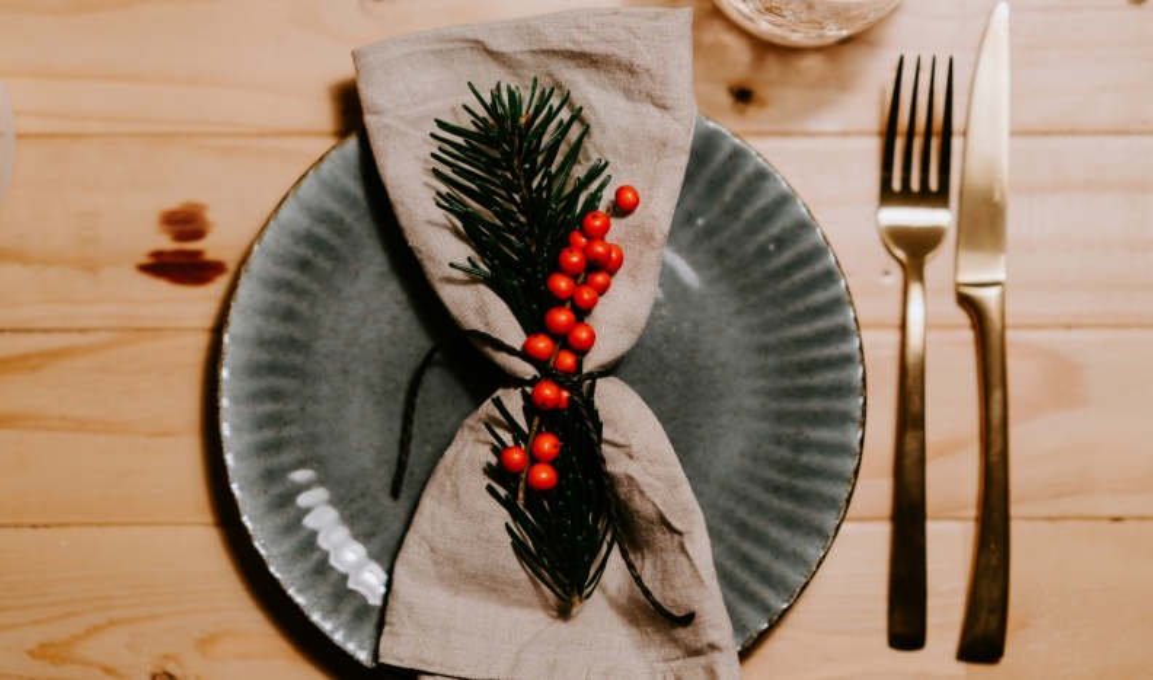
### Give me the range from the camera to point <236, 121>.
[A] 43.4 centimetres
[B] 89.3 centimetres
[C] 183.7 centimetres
[A] 43.4 centimetres

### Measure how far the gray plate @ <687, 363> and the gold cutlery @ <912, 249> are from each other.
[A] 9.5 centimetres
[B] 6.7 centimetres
[A] 9.5 centimetres

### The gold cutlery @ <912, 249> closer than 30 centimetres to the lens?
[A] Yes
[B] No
[B] No

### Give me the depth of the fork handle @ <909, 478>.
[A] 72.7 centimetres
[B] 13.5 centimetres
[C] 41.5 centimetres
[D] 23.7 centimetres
[C] 41.5 centimetres

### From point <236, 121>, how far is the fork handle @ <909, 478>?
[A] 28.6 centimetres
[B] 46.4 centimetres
[A] 28.6 centimetres

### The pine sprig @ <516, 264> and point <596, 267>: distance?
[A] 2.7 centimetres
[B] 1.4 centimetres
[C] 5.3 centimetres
[A] 2.7 centimetres

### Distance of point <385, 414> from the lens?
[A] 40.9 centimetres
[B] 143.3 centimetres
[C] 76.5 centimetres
[A] 40.9 centimetres

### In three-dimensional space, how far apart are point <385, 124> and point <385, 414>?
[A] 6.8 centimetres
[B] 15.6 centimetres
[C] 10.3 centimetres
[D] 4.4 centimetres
[C] 10.3 centimetres

